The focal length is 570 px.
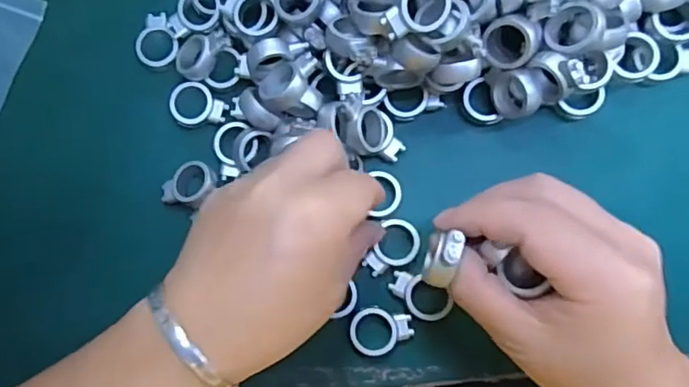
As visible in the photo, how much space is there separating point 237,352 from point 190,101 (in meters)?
0.162

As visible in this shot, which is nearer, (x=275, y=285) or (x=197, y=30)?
(x=275, y=285)

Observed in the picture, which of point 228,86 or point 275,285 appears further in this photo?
point 228,86

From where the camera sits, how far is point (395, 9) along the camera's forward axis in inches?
10.91

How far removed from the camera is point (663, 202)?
1.165ft

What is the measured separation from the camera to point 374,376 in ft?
1.059

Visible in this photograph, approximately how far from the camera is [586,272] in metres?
0.229

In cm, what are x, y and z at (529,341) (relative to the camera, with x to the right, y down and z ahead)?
(7.5, 6.2, 25.1)

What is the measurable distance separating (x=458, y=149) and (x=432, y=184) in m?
0.026

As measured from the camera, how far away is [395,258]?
32.4 centimetres

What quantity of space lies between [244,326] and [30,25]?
0.250 m

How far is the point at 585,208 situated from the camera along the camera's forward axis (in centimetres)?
24.8

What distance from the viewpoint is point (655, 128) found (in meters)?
0.354

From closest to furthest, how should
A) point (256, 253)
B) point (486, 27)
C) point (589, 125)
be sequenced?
point (256, 253), point (486, 27), point (589, 125)

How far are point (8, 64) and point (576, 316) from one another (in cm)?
34.1

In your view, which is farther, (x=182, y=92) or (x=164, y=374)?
(x=182, y=92)

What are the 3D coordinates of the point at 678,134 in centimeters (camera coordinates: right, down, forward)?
(18.5, -3.3, 35.5)

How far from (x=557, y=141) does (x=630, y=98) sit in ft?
0.150

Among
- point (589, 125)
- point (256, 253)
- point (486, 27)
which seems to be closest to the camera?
point (256, 253)

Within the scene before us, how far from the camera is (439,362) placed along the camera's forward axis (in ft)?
1.068

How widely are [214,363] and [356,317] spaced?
11.0 cm

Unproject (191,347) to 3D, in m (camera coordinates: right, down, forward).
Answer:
(-0.062, 0.062, 0.221)

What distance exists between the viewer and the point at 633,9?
0.332m
